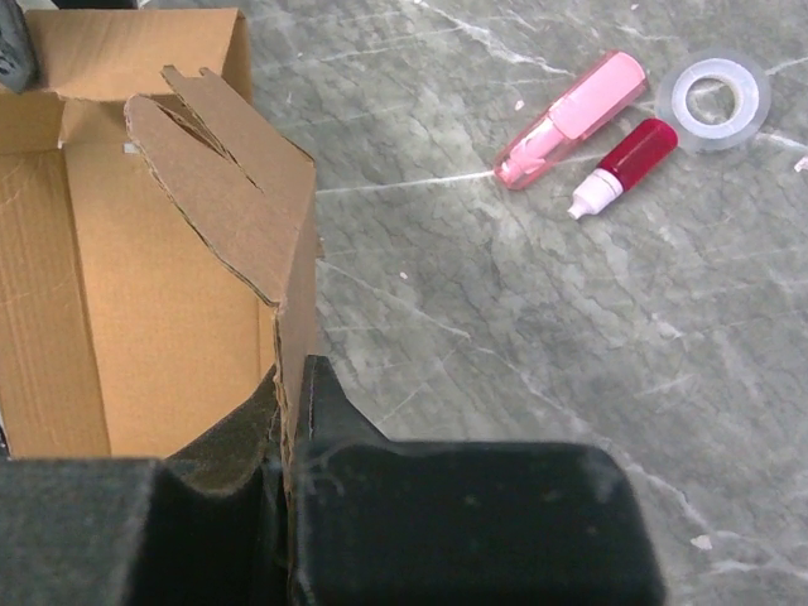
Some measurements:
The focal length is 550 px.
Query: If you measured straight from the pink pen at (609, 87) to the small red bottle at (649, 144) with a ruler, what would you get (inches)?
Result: about 1.4 in
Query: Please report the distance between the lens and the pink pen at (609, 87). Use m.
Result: about 0.268 m
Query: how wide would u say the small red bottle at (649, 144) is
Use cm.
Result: about 2.0 cm
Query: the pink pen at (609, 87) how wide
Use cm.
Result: about 2.3 cm
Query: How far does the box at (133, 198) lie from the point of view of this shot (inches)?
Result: about 9.6 in
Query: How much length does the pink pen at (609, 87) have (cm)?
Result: about 8.6 cm
